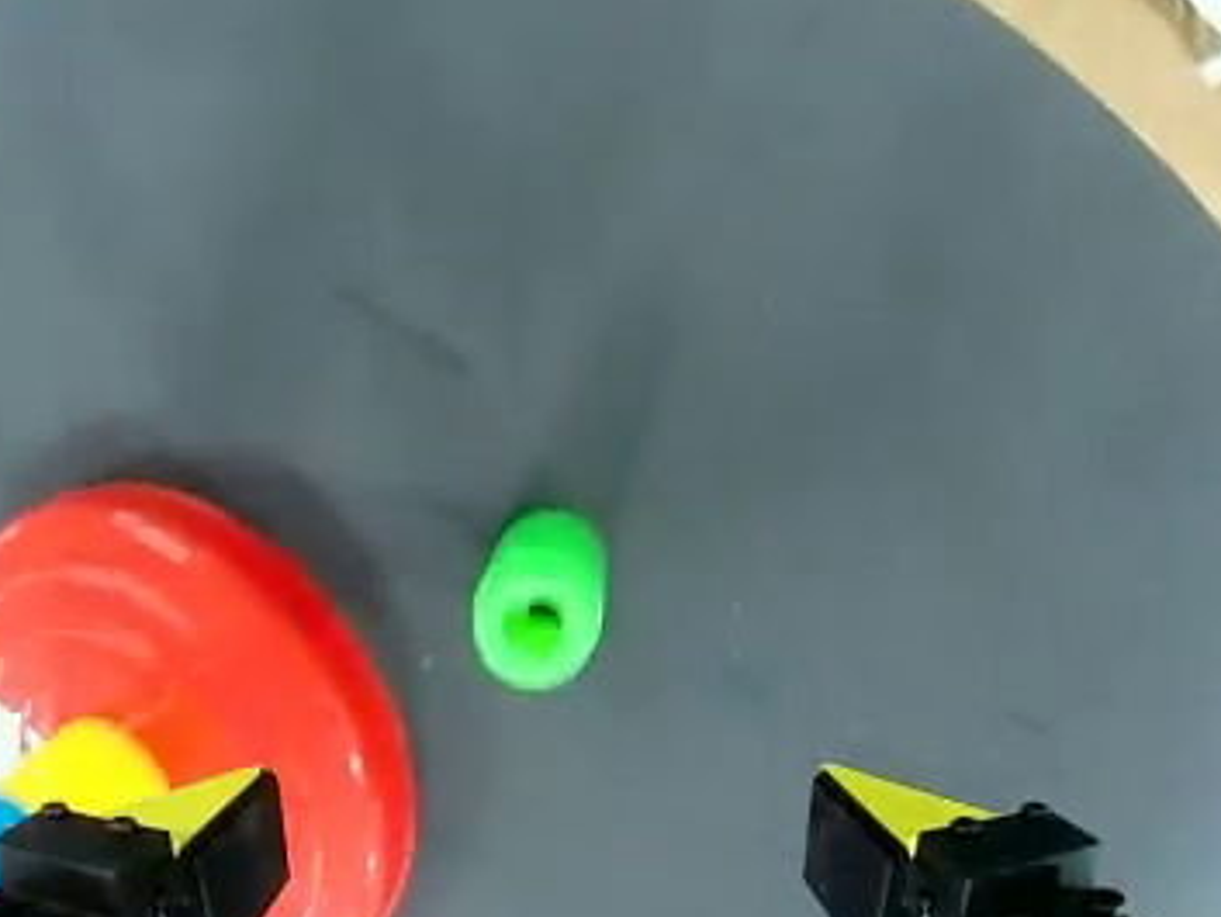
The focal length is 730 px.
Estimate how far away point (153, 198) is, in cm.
17.3
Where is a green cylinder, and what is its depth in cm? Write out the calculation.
Location: (537, 600)
Edge pixels: (475, 600), (603, 600)
Size in pixels = 603 − 475 = 128 px
True size ≈ 2.3 cm
Depth = focal length × true size / size in pixels = 730 × 2.3 / 128 = 13.1 cm
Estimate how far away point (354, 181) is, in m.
0.171
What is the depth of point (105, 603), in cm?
16.3
